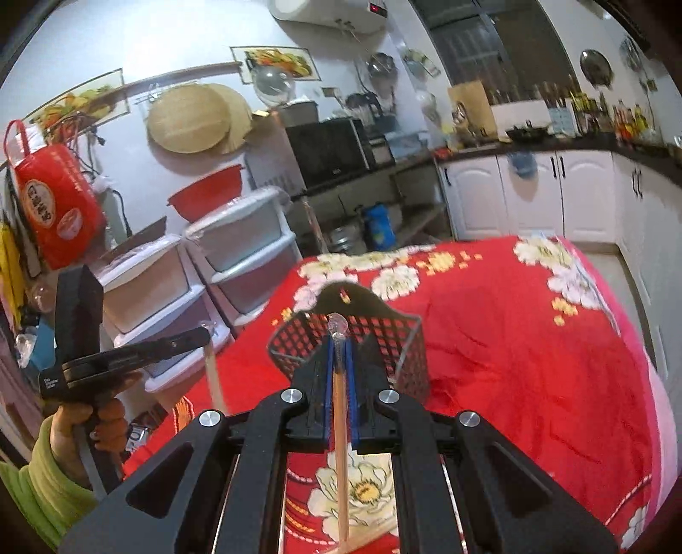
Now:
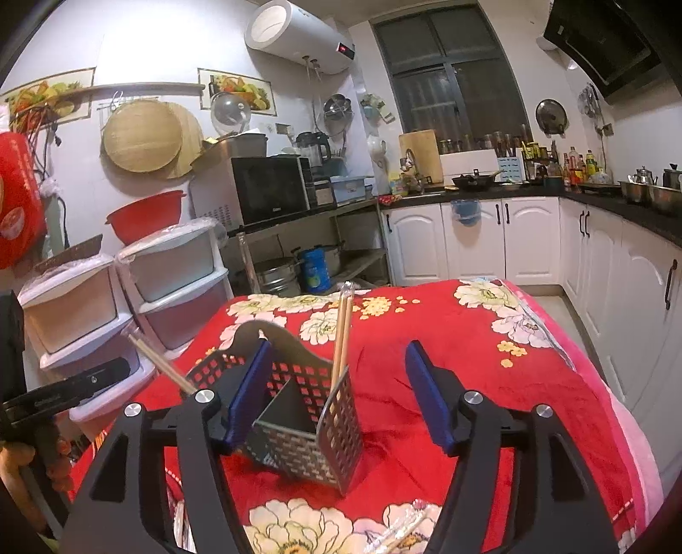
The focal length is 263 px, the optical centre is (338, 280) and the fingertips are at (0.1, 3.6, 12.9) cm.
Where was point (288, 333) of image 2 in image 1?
[364, 290]
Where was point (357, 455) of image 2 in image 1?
[426, 400]
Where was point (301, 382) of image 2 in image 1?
[379, 334]
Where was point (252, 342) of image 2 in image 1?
[334, 302]
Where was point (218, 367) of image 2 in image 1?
[302, 325]
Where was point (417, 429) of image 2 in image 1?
[479, 378]
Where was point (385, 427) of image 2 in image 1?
[451, 376]
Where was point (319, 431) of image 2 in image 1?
[397, 377]
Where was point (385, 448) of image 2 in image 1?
[450, 395]
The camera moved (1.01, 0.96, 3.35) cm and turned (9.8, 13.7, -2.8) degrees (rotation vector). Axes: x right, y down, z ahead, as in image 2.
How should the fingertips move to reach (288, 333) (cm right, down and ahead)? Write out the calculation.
Same point in image 1: (364, 290)
Lens distortion: too large to triangulate
Depth ≈ 23.2 cm
Right of the camera ≈ -4.5 cm
Down from the camera ≈ 4.8 cm
From the fingertips = (right, down, depth) - fingertips = (-4.5, 4.8, 23.2) - (0.1, 3.6, 12.9) = (-4.6, 1.2, 10.3) cm
Is that point where the fingertips would close? no
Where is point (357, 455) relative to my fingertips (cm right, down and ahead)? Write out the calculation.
Same point in image 1: (426, 400)
Lens distortion: too large to triangulate
Depth ≈ 23.1 cm
Right of the camera ≈ 2.0 cm
Down from the camera ≈ 18.4 cm
From the fingertips = (right, down, depth) - fingertips = (2.0, 18.4, 23.1) - (0.1, 3.6, 12.9) = (1.9, 14.8, 10.2) cm
Is that point where the fingertips would close? no
